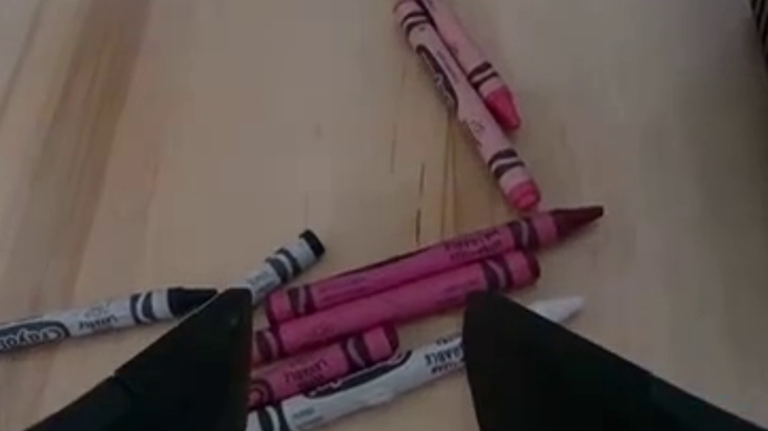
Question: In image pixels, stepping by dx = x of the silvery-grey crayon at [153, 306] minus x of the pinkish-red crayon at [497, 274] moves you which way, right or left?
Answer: left

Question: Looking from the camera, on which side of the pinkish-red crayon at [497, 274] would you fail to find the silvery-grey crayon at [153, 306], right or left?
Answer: right

